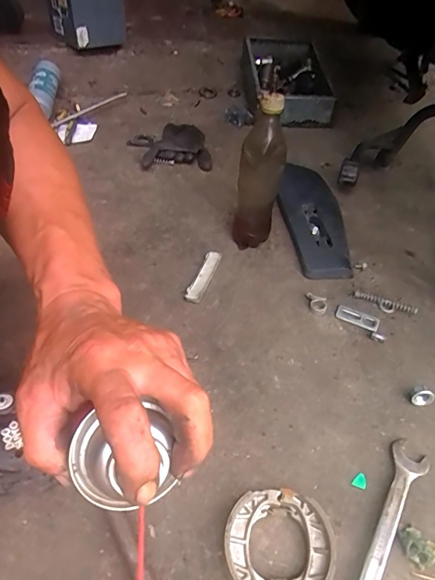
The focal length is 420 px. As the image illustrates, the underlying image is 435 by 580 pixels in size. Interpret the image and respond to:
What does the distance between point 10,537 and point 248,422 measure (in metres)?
0.263

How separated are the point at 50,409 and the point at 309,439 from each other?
1.108 ft

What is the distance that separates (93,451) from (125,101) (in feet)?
3.571

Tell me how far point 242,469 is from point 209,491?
1.66 inches

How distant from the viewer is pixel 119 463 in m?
0.188

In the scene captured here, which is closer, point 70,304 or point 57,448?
point 57,448

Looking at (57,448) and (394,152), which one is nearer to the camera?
(57,448)

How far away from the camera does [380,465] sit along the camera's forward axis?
0.463 metres

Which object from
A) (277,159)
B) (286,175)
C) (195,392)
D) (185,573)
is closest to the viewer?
(195,392)

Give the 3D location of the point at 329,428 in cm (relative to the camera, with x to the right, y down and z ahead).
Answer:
(13.1, 16.3, 49.2)

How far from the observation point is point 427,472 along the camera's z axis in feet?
1.490

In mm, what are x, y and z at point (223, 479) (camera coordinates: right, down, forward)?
(6, 202, 447)

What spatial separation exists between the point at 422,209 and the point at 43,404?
77.3 cm

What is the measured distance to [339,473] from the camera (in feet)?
1.507

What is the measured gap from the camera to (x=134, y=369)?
22.2 centimetres

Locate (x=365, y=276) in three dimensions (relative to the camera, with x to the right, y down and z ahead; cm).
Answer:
(24.1, -2.2, 68.3)

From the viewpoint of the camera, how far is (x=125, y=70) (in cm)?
122.4

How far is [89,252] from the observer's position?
12.25 inches

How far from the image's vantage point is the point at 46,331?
0.256 meters

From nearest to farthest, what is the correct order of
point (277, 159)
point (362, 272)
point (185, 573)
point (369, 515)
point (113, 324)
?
point (113, 324) < point (185, 573) < point (369, 515) < point (277, 159) < point (362, 272)

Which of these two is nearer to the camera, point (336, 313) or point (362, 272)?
point (336, 313)

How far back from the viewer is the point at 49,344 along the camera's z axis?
0.245m

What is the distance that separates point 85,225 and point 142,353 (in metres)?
0.139
